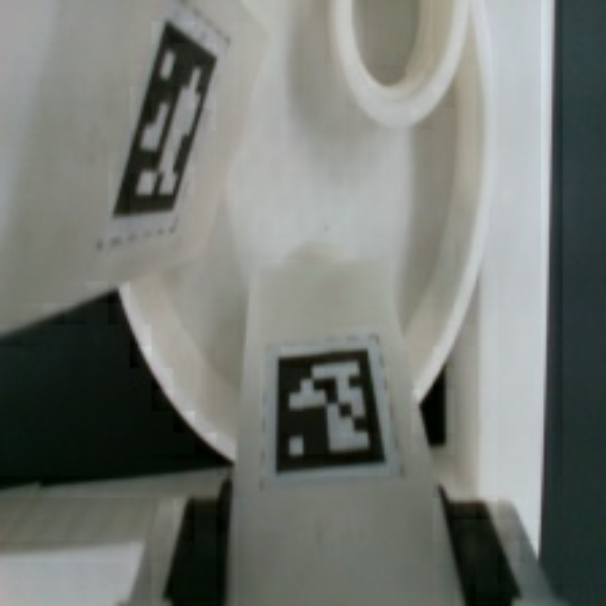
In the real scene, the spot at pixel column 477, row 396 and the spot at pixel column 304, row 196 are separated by 6.5cm, point to point.
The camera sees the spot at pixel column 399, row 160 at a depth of 13.8cm.
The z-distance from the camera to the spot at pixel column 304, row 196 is 14.1cm.
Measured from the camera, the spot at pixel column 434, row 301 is 13.3cm away.
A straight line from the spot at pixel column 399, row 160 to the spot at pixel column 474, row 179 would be 2.4cm long.
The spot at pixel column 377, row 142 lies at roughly 13.9cm from the camera.
